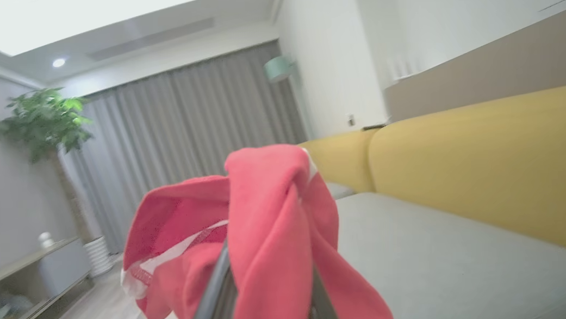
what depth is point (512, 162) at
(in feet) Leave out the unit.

2.5

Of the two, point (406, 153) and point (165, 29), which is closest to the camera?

point (406, 153)

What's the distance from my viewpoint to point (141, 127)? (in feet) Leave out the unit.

10.8

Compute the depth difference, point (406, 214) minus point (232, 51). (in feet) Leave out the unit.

-8.0

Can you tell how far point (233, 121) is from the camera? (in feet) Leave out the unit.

11.5

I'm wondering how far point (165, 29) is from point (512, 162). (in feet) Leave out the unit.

11.0

